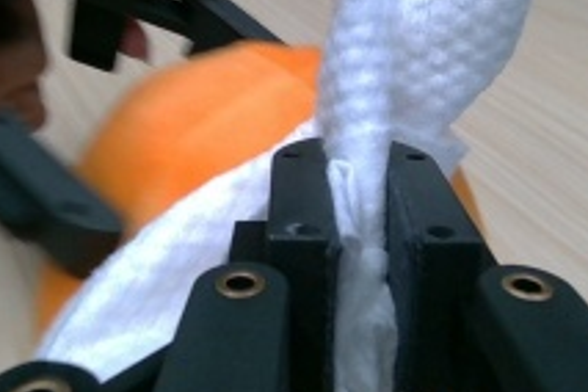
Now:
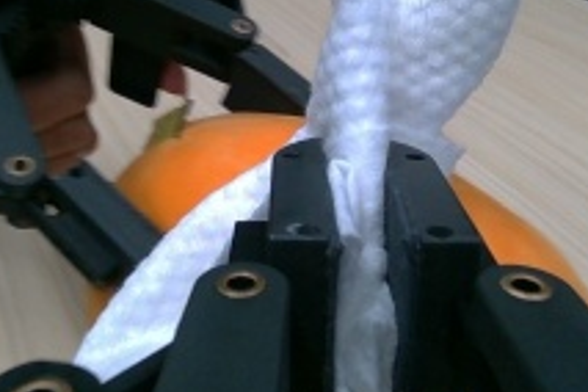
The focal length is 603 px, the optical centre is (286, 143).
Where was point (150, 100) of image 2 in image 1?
[100, 53]
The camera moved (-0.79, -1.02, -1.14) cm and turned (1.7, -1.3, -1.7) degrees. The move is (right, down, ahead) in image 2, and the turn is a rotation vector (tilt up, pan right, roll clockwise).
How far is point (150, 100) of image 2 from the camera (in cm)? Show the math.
In image 1: (100, 53)
Lens distortion: small
Corrected for the turn = (100, 53) rotated by (-1.7, 1.3, 1.7) degrees = (118, 67)
Shift in y = 67 - 100 = -33 px
Pixels from centre = 67 - 143 = -76 px
Depth = (focal length × move down - pixels from centre × move ahead) / shift = (603 × (-1.02) - (-76) × (-1.14)) / (-33) = (-615.06 - 86.64) / (-33) = -701.7 / (-33) = 21.3 cm
